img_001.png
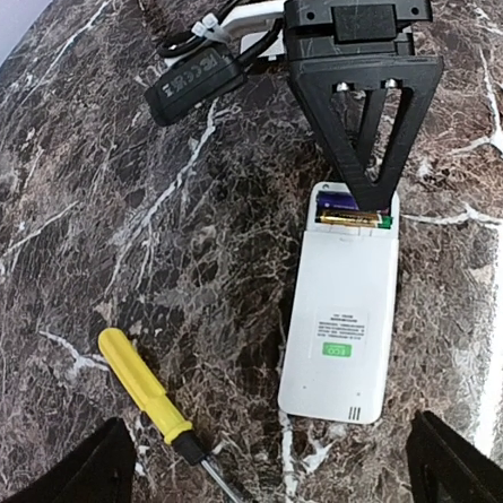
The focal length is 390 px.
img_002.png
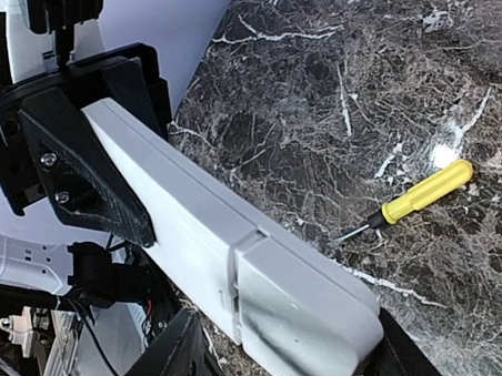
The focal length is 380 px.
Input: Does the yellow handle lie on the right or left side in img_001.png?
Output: left
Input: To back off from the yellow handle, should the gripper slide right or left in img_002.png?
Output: left
